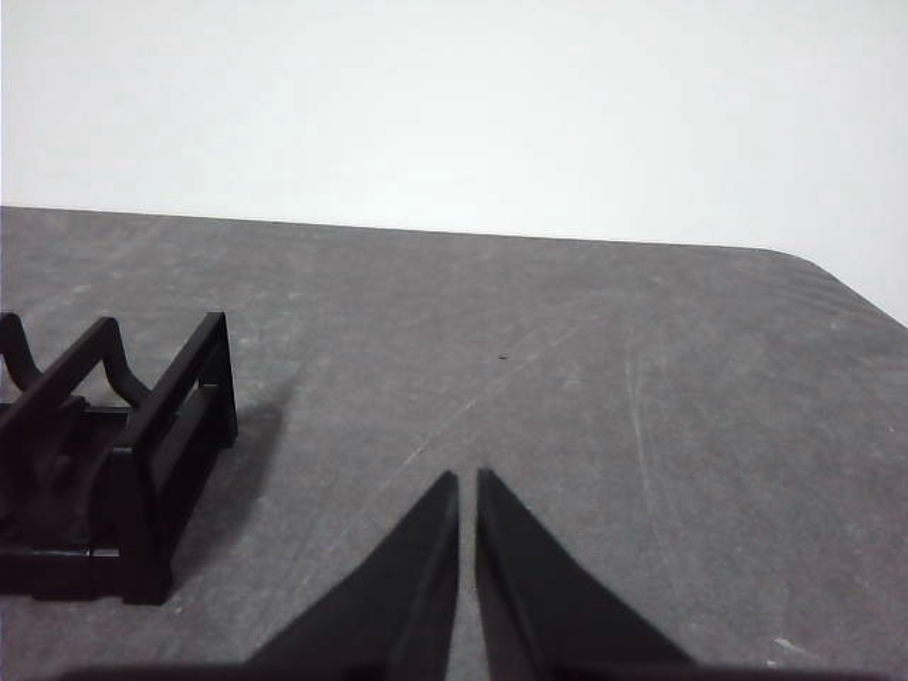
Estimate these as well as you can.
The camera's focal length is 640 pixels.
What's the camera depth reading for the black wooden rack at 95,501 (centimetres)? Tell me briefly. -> 27.7cm.
